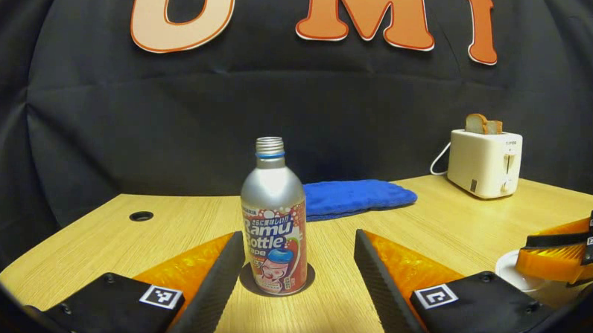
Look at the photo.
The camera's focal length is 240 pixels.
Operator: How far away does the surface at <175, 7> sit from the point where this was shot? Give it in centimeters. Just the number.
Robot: 31.0
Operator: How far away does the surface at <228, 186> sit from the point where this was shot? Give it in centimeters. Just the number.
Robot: 48.7
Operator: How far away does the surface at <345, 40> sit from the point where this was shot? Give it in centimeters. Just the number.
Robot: 39.0
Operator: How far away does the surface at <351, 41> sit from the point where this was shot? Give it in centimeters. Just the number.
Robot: 39.2
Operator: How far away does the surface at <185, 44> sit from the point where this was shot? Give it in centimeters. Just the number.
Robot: 34.4
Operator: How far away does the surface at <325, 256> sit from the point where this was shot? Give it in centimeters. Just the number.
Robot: 29.5
